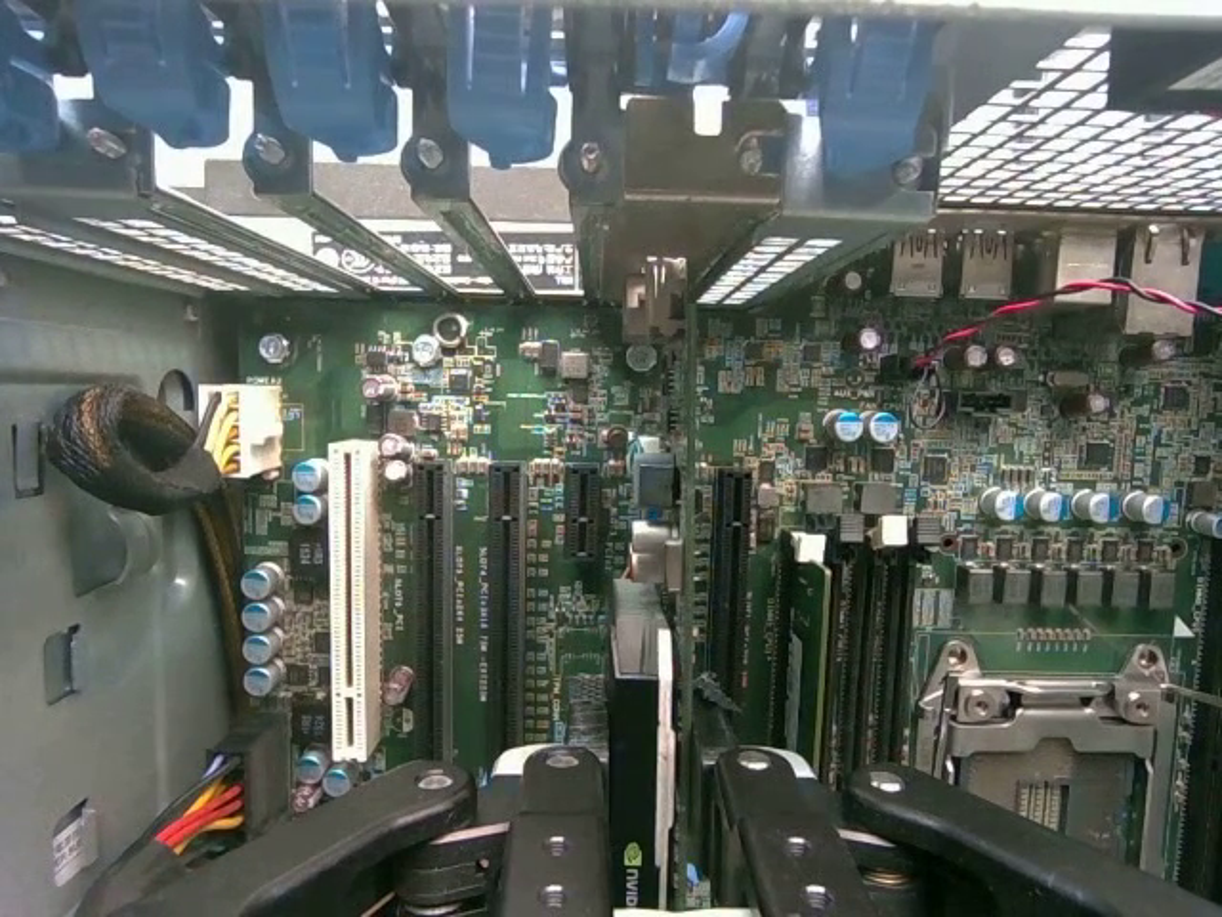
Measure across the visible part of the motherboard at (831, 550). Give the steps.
Real size ≈ 27.4 cm
Endpoints: (247, 506), (1209, 580)
Size in pixels = √((1209 - 247)² + (580 - 506)²) = 965 px
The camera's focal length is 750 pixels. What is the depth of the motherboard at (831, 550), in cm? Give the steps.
Distance from the camera = focal length × real size / size in pixels = 750 × 27.4 / 965 = 21.3 cm
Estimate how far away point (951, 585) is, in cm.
21.3
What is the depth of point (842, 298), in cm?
20.3
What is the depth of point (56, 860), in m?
0.152
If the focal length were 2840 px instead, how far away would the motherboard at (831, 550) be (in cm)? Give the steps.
Distance from the camera = focal length × real size / size in pixels = 2840 × 27.4 / 965 = 80.6 cm
